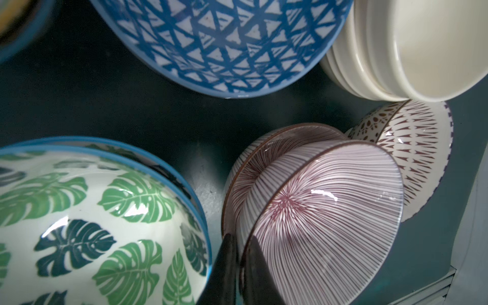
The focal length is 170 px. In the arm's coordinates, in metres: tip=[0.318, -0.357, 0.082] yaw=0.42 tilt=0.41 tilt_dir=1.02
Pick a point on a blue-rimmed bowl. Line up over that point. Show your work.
Blue-rimmed bowl: pixel (153, 159)
Going straight down, the gripper lands at: (216, 188)
Offset right in the image ~ -0.041 m
Offset up in the image ~ 0.046 m
Image right, in the arm's axes = (cos(yaw), sin(yaw)) = (cos(0.42), sin(0.42)) = (0.913, 0.408)
Image up, in the arm's axes = (-sin(yaw), cos(yaw)) = (-0.408, 0.913)
Move = offset right * image right + offset up * image up = -0.041 * (0.913, 0.408) + 0.046 * (-0.408, 0.913) = (-0.056, 0.025) m
Target = tip + move = (0.318, -0.357) + (-0.056, 0.025) = (0.262, -0.332) m
Distance to move = sqrt((-0.056)**2 + 0.025**2) = 0.061 m
Lined up before moving (within 0.02 m)? 0.061 >= 0.02, so no
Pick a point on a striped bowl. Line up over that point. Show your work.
Striped bowl: pixel (321, 213)
Going straight down, the gripper lands at: (216, 188)
Offset right in the image ~ 0.077 m
Offset up in the image ~ -0.012 m
Image right, in the arm's axes = (cos(yaw), sin(yaw)) = (cos(0.42), sin(0.42)) = (0.913, 0.408)
Image up, in the arm's axes = (-sin(yaw), cos(yaw)) = (-0.408, 0.913)
Move = offset right * image right + offset up * image up = 0.077 * (0.913, 0.408) + (-0.012) * (-0.408, 0.913) = (0.075, 0.020) m
Target = tip + move = (0.318, -0.357) + (0.075, 0.020) = (0.393, -0.337) m
Distance to move = sqrt(0.075**2 + 0.020**2) = 0.078 m
Lined up before moving (within 0.02 m)? 0.078 >= 0.02, so no
